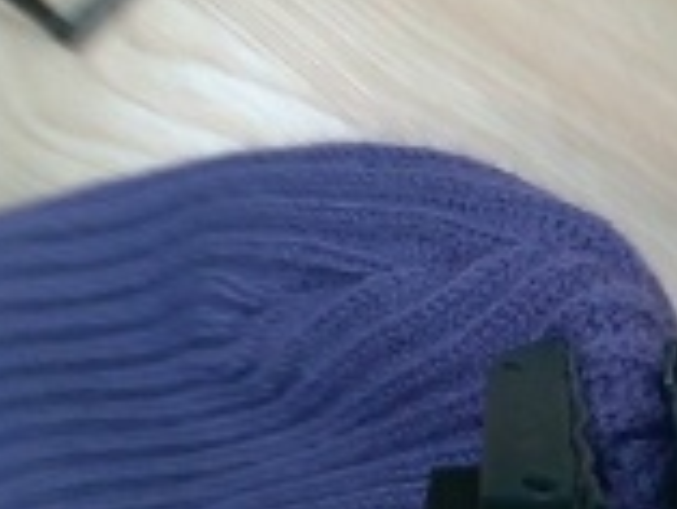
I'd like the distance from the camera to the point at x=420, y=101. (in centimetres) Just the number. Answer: 19.9
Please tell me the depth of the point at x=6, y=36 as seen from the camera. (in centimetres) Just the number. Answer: 23.4
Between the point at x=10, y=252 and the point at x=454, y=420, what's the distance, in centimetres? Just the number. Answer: 10.4
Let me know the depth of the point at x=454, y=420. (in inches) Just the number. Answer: 5.6
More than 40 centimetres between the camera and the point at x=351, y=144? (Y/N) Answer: N
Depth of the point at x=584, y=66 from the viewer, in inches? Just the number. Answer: 7.6
